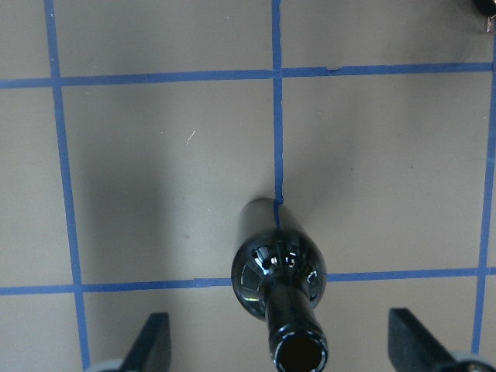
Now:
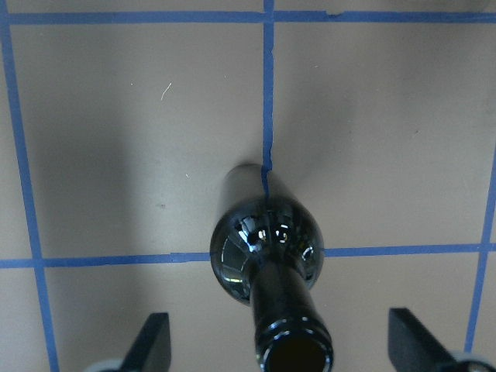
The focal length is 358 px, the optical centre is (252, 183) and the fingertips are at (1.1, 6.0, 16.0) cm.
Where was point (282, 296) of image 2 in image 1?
[290, 309]
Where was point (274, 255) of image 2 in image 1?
[284, 277]
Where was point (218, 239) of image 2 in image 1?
[238, 265]
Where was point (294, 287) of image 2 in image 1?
[299, 302]
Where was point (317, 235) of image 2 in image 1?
[320, 261]
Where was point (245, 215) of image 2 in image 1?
[260, 245]
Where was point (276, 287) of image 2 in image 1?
[285, 302]
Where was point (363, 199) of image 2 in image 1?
[366, 228]
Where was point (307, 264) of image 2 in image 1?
[311, 286]
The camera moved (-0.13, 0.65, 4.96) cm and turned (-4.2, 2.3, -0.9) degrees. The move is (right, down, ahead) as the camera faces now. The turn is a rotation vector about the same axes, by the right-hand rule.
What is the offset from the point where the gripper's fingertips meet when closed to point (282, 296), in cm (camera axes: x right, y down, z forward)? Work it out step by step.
Same point in image 1: (290, 309)
Lens distortion: small
Corrected for the turn = (290, 309) rotated by (4.2, -2.3, 0.9) degrees = (273, 280)
Disparity in y = 280 - 296 = -16 px
Pixels from centre = 280 - 183 = 97 px
Depth = (focal length × move down - pixels from centre × move ahead) / disparity = (358 × 0.65 - 97 × 4.96) / (-16) = (232.7 - 481.12) / (-16) = -248.42 / (-16) = 15.5 cm
Right of the camera = (x - centre x) × depth / focal length = (282 - 252) × 15.5 / 358 = 1.3 cm
Down from the camera = (y - centre y) × depth / focal length = (296 - 183) × 15.5 / 358 = 4.9 cm
Offset = (right, down, depth) - fingertips = (1.3, 4.9, 15.5) - (1.1, 6.0, 16.0) = (0.2, -1.1, -0.5) cm
Between the fingers? maybe
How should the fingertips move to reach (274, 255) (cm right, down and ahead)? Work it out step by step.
Same point in image 1: (284, 277)
Lens distortion: small
Corrected for the turn = (284, 277) rotated by (4.2, -2.3, 0.9) degrees = (268, 250)
Disparity in x = 268 - 274 = -6 px, too small to triangulate
Depth ≈ 19.0 cm
Right of the camera = (x - centre x) × depth / focal length = (274 - 252) × 19.0 / 358 = 1.2 cm
Down from the camera = (y - centre y) × depth / focal length = (255 - 183) × 19.0 / 358 = 3.8 cm
Offset = (right, down, depth) - fingertips = (1.2, 3.8, 19.0) - (1.1, 6.0, 16.0) = (0.1, -2.2, 3.0) cm
Between the fingers? no
